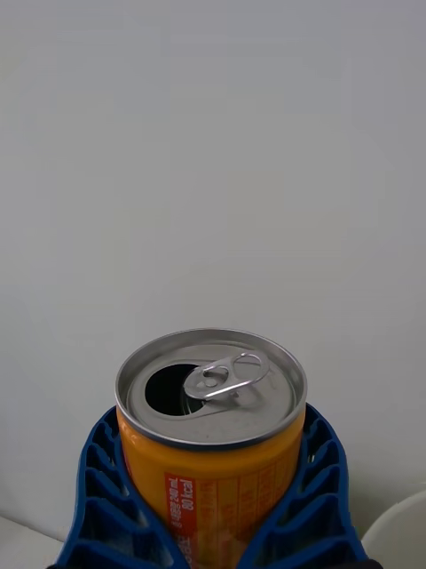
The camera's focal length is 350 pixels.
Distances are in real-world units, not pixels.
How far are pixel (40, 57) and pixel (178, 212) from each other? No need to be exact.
195 mm

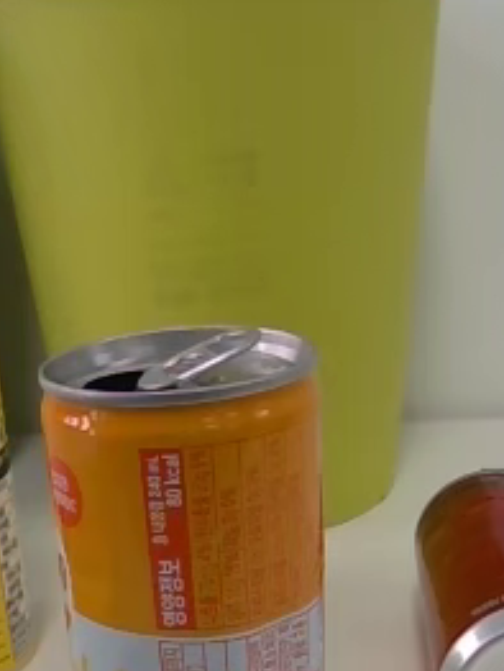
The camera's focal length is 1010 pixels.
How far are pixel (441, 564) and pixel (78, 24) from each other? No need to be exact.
227 mm

